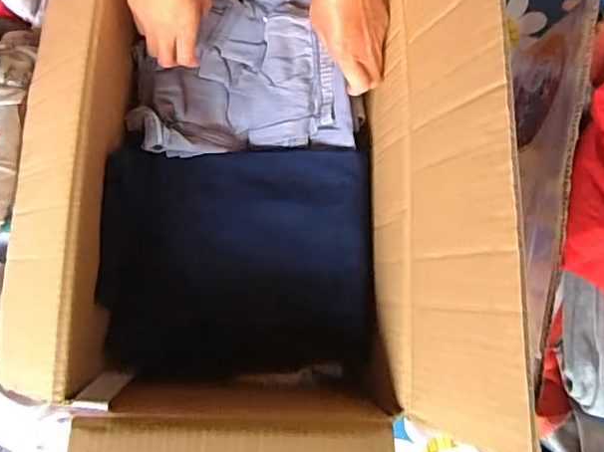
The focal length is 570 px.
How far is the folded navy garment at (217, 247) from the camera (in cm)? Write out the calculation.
Edge pixels: (99, 260), (372, 260)
Real size ≈ 28.7 cm
Apparent size = 372 - 99 = 273 px
Distance = focal length · real size / apparent size = 570 · 28.7 / 273 = 59.9 cm
